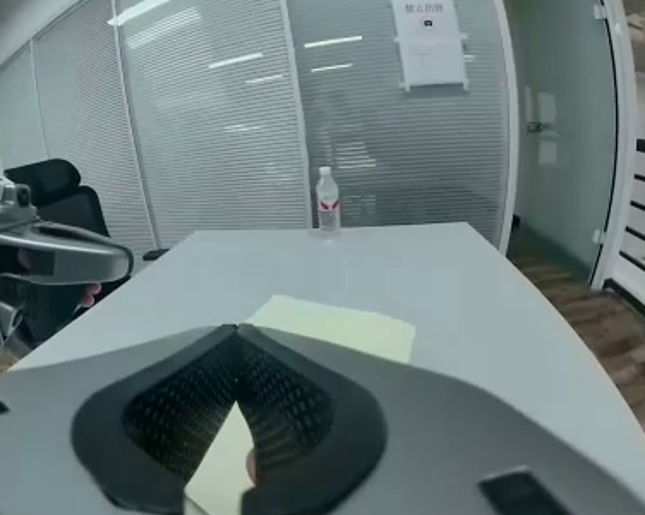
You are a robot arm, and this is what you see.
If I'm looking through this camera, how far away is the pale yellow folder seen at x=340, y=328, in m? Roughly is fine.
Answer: Depth: 0.42 m.
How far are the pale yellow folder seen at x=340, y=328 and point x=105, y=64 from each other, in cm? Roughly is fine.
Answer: 195 cm or so.
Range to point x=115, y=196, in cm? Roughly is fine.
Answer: Approximately 138 cm.
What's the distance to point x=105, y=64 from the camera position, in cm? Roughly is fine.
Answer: Close to 96 cm.
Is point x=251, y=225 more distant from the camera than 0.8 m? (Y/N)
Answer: Y
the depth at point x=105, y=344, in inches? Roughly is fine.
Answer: That's 15 in.
